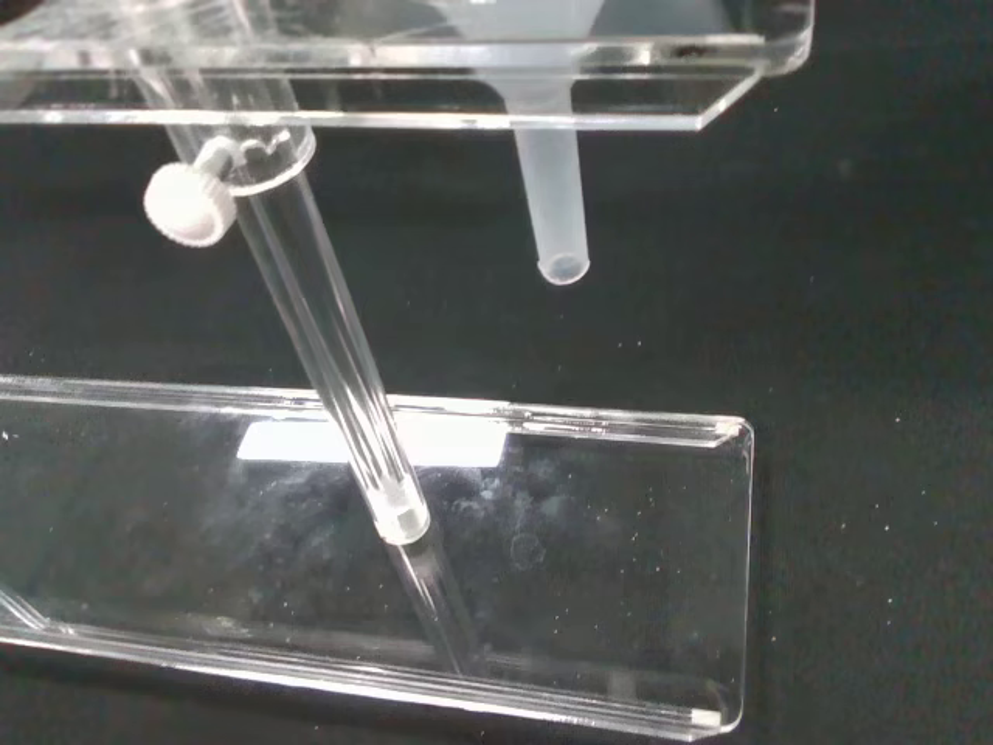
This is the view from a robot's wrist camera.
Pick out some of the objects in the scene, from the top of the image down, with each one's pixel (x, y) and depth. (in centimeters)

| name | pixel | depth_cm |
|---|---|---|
| translucent plastic funnel | [548, 159] | 16.9 |
| clear acrylic funnel stand | [579, 567] | 26.7 |

